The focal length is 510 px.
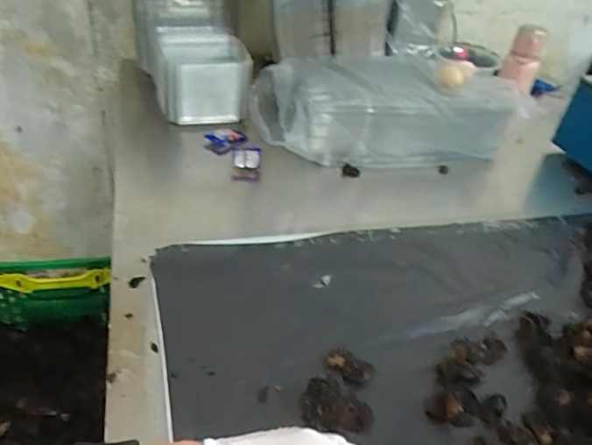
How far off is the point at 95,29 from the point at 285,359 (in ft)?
3.895

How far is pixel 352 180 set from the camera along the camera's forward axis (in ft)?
3.231

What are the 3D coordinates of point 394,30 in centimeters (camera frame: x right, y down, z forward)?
(24.6, -48.0, 126.5)

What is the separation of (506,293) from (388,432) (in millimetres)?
321

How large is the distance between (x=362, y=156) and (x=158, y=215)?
1.350ft

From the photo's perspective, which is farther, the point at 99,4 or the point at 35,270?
the point at 99,4

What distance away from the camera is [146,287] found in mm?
661

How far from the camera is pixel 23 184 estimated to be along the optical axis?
1520mm

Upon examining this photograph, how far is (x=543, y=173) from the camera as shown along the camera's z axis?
114.3cm

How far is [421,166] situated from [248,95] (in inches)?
15.68

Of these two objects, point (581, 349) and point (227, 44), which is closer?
point (581, 349)

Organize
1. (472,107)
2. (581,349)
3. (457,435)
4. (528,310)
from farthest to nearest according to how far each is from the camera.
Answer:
(472,107) > (528,310) > (581,349) > (457,435)

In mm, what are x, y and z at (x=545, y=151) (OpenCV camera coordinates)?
(606, -173, 1231)

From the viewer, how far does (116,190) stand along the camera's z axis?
82.2cm

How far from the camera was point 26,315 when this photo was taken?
3.713ft

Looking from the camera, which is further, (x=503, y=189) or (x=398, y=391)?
(x=503, y=189)

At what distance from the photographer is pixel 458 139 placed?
103.0cm

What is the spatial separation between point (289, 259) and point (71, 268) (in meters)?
0.563

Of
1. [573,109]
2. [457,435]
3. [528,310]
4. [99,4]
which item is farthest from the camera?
[99,4]

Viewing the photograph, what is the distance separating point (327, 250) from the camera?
0.761 metres

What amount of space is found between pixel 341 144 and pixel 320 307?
412mm

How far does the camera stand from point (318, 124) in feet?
3.054

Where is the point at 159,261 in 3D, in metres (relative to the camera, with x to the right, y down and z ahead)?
(-0.185, 0.053, 0.688)
